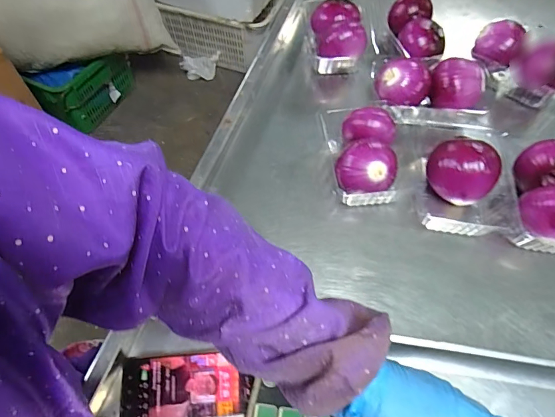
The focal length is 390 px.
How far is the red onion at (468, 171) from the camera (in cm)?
56.0
